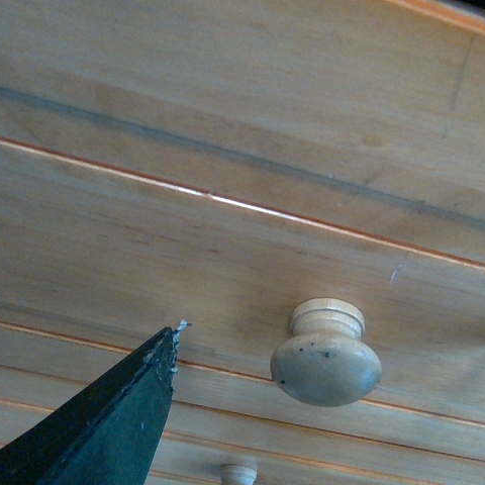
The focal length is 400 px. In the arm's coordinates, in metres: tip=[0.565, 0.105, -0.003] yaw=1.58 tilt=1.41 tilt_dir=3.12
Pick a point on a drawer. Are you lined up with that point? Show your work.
Drawer: at (281, 232)
Spot straight below the gripper: (333, 337)
Offset right in the image: about -0.019 m
Offset up in the image: about 0.004 m
Image right, in the arm's axes = (cos(yaw), sin(yaw)) = (cos(1.58), sin(1.58)) = (-0.009, 1.000)
Image up, in the arm's axes = (-sin(yaw), cos(yaw)) = (-1.000, -0.009)
Move = offset right * image right + offset up * image up = -0.019 * (-0.009, 1.000) + 0.004 * (-1.000, -0.009) = (-0.004, -0.019) m
Target = tip + move = (0.565, 0.105) + (-0.004, -0.019) = (0.561, 0.086) m
Distance to move = sqrt((-0.004)^2 + (-0.019)^2) = 0.019 m
Lined up (within 0.02 m)? 0.019 < 0.02, so yes
